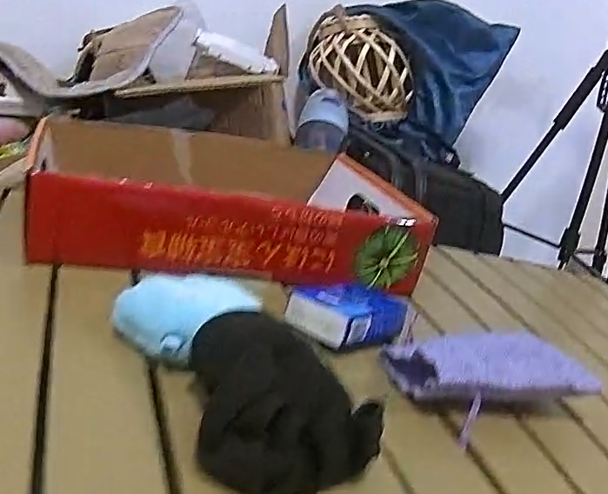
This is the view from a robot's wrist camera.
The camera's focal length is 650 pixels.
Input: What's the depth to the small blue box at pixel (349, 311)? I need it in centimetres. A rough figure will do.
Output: It's 43 cm away.
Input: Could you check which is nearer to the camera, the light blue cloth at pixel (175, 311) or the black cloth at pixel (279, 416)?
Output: The black cloth, by the look of it.
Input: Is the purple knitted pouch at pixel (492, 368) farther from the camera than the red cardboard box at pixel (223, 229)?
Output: No.
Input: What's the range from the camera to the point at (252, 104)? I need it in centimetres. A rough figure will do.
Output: That's 86 cm.
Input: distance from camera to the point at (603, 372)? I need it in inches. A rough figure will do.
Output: 21 in from the camera.
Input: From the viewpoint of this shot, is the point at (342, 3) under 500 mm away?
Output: No.
